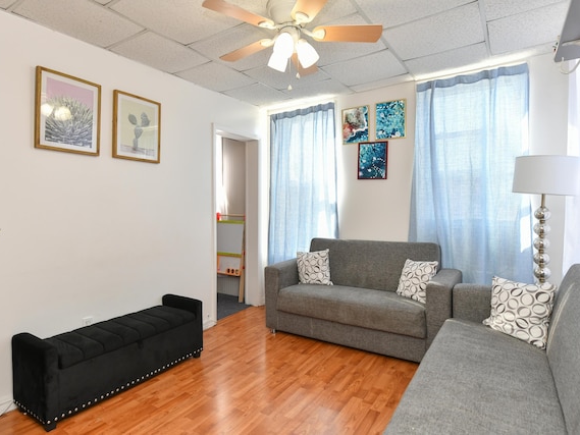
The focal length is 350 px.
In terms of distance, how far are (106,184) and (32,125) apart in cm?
63

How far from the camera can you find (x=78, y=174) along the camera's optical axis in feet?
8.39

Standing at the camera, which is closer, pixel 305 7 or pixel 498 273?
pixel 305 7

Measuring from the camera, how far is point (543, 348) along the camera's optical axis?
207cm

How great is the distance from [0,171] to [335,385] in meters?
2.66

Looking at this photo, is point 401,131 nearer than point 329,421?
No

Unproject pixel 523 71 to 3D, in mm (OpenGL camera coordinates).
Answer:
(1997, 1248, -3007)

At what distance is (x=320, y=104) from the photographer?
13.5 ft

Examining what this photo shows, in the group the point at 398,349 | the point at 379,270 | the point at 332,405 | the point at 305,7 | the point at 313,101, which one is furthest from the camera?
the point at 313,101

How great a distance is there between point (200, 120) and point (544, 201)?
10.4 feet

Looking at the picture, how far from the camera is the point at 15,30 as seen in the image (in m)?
2.21

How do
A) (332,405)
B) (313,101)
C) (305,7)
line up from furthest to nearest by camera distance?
1. (313,101)
2. (332,405)
3. (305,7)

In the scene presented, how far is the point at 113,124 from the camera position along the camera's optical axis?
2780 millimetres

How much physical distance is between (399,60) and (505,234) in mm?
1793

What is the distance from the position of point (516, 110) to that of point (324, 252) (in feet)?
7.18

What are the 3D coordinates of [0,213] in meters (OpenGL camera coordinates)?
(-1.84, 0.03, -2.15)

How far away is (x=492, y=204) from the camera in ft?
10.4

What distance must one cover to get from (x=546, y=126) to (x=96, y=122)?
3709 millimetres

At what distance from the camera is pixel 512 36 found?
2575 mm

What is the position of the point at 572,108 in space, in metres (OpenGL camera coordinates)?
(2.13, 0.82, -2.66)

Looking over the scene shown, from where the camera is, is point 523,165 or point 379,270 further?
point 379,270

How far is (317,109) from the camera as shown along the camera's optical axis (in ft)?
13.5

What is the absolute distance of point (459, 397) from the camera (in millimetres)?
1499
